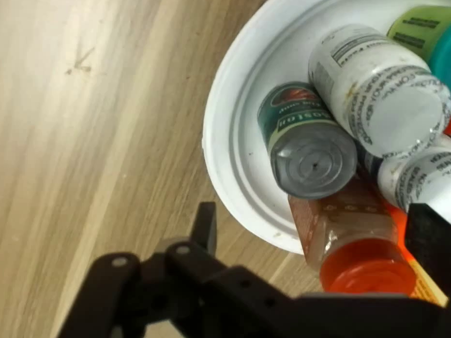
Any idea how wide the grey lid located at <314, 159> is?
A) 7 centimetres
B) 4 centimetres
C) 2 centimetres
D) 1 centimetre
-> B
How far is the grey lid located at <314, 159> away from the small white-topped bottle located at <442, 183>?
A) 6 centimetres
B) 11 centimetres
-> A
